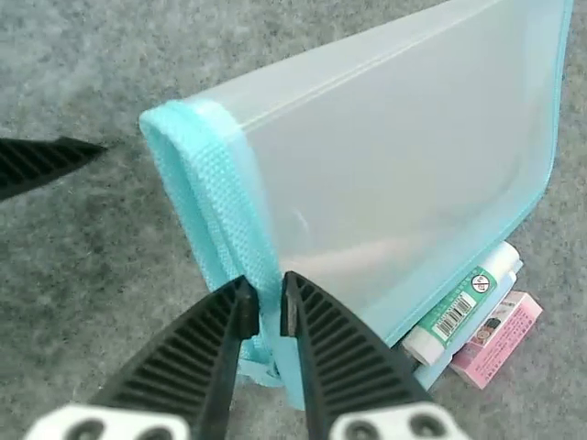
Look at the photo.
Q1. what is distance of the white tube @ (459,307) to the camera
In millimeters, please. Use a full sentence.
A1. The estimated depth of the white tube @ (459,307) from the camera is 228 mm.

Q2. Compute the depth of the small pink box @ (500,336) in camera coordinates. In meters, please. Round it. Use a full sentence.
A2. The depth of the small pink box @ (500,336) is 0.23 m.

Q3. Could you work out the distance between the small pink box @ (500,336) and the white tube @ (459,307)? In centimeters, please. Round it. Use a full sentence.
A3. The Euclidean distance from the small pink box @ (500,336) to the white tube @ (459,307) measures 3 cm.

